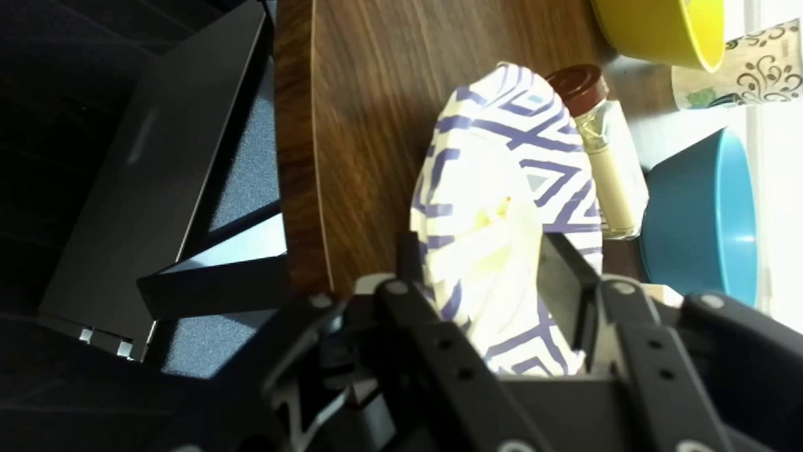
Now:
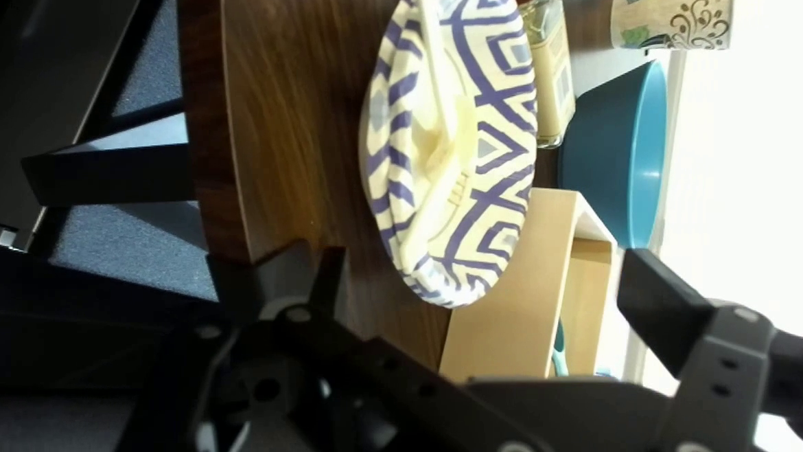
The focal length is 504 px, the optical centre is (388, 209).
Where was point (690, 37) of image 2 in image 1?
[762, 93]
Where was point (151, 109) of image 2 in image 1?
[242, 219]
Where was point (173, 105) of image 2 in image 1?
[262, 212]
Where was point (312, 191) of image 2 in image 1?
hidden
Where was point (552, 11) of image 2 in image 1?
[610, 115]
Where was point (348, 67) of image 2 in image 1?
hidden
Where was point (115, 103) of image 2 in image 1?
[211, 219]
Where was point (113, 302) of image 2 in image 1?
hidden
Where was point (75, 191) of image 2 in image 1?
[182, 304]
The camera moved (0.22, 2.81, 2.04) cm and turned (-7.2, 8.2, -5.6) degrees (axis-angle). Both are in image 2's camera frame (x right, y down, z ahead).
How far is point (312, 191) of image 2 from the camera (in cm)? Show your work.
In image 1: hidden, so can't triangulate
Depth by eye ≈ 19.8 cm
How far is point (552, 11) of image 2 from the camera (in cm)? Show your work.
In image 1: (610, 115)
Lens distortion: small
With the camera's turn undone = (610, 115) rotated by (7.2, -8.2, 5.6) degrees = (544, 73)
Shift in y = 73 - 11 = 62 px
Pixels from centre = 73 - 209 = -136 px
Depth = (focal length * move down - pixels from centre * move ahead) / shift = (504 * 2.81 - (-136) * 2.04) / 62 = (1416.24 - (-277.44)) / 62 = 1693.68 / 62 = 27.3 cm
